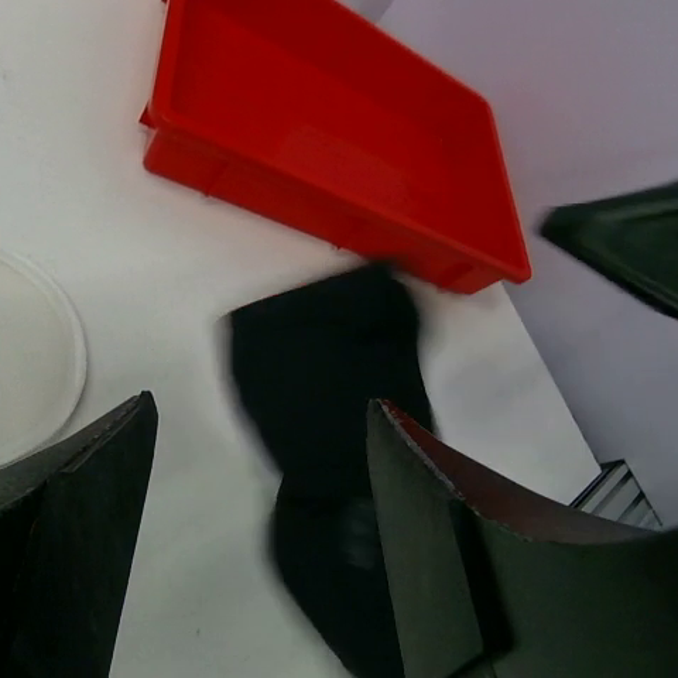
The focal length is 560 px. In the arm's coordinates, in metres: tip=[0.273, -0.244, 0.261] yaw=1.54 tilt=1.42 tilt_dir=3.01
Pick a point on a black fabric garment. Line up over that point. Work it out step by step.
Black fabric garment: at (326, 346)
Going straight down, the gripper lands at: (53, 538)
Error right in the image ≈ 0.202 m
Error up in the image ≈ 0.188 m
Image right, in the arm's axes = (cos(yaw), sin(yaw)) = (cos(1.54), sin(1.54)) = (0.031, 1.000)
Image up, in the arm's axes = (-sin(yaw), cos(yaw)) = (-1.000, 0.031)
Move = error right × image right + error up × image up = 0.202 × (0.031, 1.000) + 0.188 × (-1.000, 0.031) = (-0.182, 0.208) m
Goal = tip + move = (0.273, -0.244) + (-0.182, 0.208) = (0.091, -0.036) m
Length of the move = √((-0.182)² + 0.208²) = 0.276 m
Lined up to begin with (within 0.02 m)? 0.276 ≥ 0.02, so no
